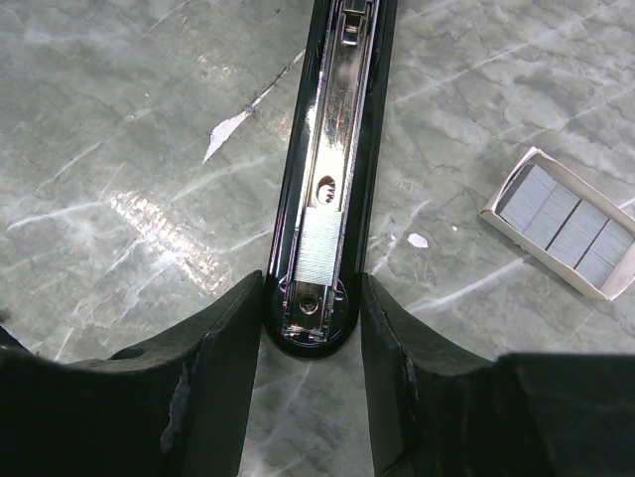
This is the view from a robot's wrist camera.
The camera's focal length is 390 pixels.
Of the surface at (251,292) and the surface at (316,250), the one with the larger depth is the surface at (316,250).
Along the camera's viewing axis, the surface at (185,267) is 153mm out.
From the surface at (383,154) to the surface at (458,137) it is 31mm.
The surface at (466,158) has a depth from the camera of 155mm.
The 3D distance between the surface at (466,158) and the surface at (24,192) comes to 176mm.
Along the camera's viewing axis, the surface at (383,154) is 155mm out.
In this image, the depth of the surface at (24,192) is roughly 153mm.
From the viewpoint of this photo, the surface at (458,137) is 156mm away.
